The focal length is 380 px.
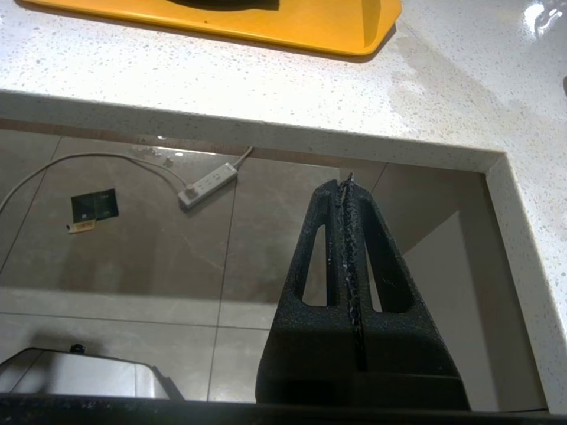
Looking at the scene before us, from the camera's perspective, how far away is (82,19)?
39.2 cm

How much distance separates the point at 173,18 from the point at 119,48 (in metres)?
0.061

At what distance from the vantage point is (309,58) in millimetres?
403

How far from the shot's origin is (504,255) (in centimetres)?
39.1

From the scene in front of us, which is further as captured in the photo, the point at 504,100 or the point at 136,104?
the point at 504,100

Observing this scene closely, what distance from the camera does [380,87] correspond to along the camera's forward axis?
39.3 centimetres

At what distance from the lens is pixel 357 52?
39.8 centimetres

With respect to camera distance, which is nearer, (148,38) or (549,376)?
(549,376)

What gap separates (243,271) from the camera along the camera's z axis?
1.162 m

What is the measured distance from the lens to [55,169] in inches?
50.23

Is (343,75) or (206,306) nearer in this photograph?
(343,75)

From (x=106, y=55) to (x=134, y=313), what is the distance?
85.1 centimetres

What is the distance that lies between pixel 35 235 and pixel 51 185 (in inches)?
7.07

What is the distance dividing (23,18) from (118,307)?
33.37 inches

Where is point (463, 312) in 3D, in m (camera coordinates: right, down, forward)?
(0.227, 0.126, 0.466)

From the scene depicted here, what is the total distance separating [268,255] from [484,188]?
829 mm

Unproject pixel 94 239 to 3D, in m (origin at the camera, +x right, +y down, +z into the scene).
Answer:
(-0.561, 0.079, 1.164)

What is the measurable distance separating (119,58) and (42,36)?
0.077m

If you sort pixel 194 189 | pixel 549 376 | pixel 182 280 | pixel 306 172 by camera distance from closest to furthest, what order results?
pixel 549 376 → pixel 182 280 → pixel 194 189 → pixel 306 172

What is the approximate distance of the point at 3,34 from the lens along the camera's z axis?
0.369 meters

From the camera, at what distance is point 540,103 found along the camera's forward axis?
417 millimetres

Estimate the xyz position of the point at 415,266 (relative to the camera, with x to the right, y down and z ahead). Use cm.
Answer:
(21.4, 8.7, 60.5)

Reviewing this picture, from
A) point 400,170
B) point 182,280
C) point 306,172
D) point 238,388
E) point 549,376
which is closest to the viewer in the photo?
point 549,376
